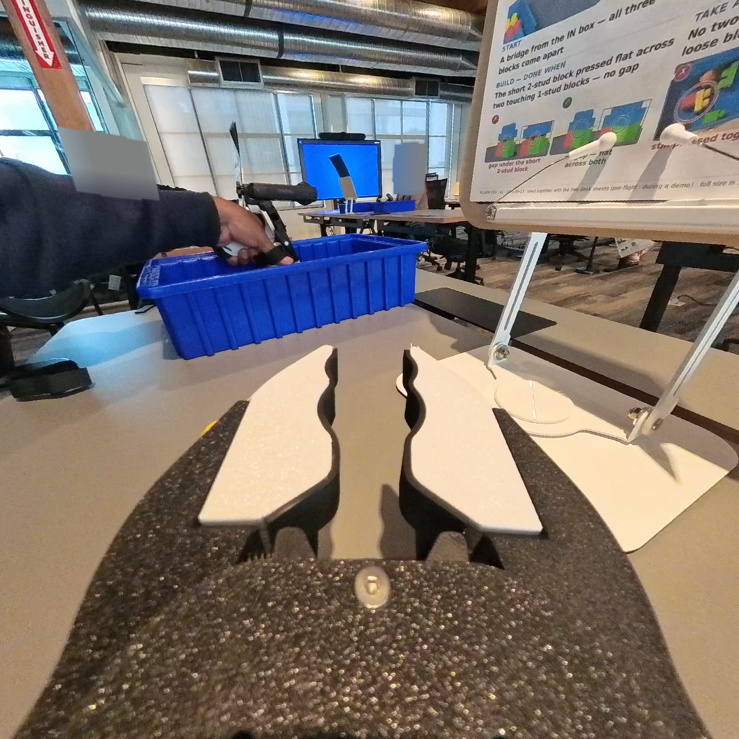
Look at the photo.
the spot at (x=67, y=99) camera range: 80 inches
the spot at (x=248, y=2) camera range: 131 inches
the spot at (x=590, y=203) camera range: 9 inches
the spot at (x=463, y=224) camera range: 93 inches
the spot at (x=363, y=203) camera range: 141 inches
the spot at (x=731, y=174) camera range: 6 inches
